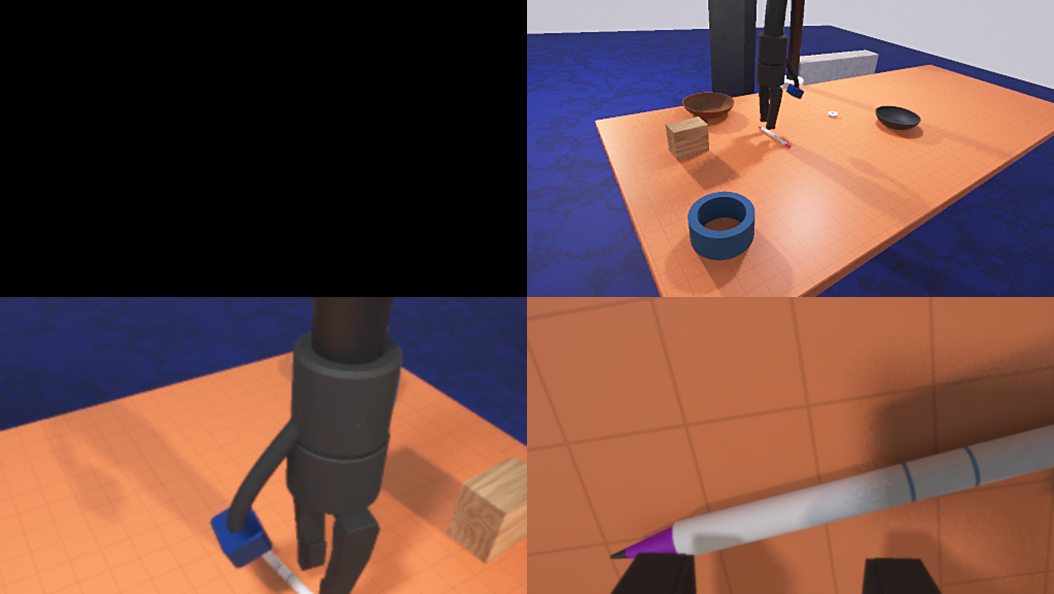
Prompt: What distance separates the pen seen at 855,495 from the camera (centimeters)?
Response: 11 centimetres

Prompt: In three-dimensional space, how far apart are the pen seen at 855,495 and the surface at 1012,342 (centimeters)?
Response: 5 centimetres

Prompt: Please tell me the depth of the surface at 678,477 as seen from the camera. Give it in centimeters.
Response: 12 centimetres

